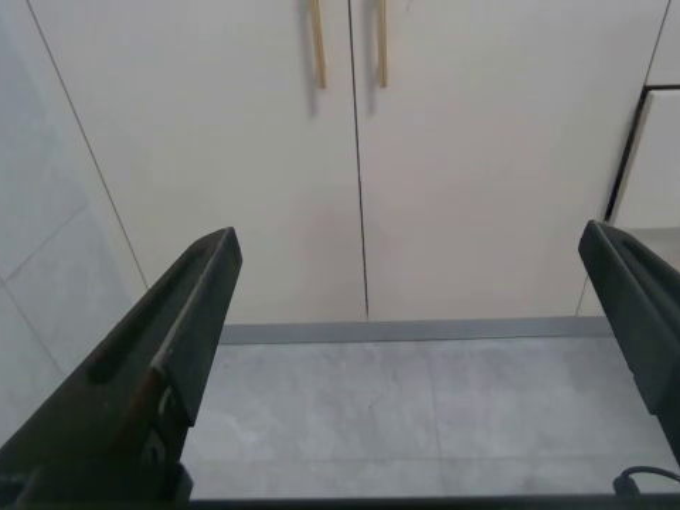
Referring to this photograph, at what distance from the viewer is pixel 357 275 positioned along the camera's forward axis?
85.1 cm

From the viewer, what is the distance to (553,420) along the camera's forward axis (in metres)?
0.834

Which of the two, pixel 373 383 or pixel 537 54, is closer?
pixel 537 54

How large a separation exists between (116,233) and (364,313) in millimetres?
465

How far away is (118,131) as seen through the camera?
70.9 centimetres

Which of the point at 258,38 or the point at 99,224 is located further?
the point at 99,224

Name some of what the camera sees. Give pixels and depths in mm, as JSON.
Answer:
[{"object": "cabinet doors", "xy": [350, 142], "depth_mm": 697}]

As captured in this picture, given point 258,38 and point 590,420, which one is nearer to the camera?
point 258,38

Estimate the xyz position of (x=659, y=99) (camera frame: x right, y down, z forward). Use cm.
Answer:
(45.8, -22.3, 62.4)

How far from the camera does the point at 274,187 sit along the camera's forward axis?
75.0cm

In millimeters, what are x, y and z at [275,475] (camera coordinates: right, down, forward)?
(-112, 386, 811)

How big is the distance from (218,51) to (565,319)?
0.829 m

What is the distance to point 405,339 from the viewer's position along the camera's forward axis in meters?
1.013

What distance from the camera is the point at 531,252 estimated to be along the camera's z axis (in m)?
0.795

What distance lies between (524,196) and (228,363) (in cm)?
69.0

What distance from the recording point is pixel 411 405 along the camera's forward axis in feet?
2.915

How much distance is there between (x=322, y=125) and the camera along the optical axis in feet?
2.243

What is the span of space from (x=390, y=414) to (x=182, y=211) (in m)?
0.528
